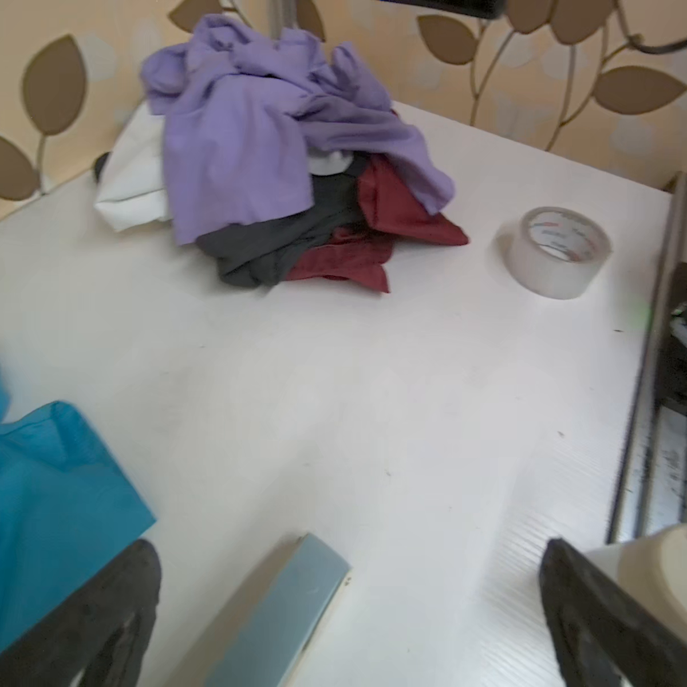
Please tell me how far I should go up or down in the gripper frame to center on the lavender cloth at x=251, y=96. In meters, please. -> Up by 0.121 m.
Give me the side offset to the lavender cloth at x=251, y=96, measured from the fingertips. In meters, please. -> Left by 0.095 m.
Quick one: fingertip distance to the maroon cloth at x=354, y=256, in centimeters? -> 36.6 cm.
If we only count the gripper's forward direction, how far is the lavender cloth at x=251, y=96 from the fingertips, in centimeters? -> 38.5 cm.
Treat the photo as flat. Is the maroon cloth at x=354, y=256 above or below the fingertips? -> Above.
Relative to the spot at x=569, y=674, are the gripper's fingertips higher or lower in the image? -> Higher.
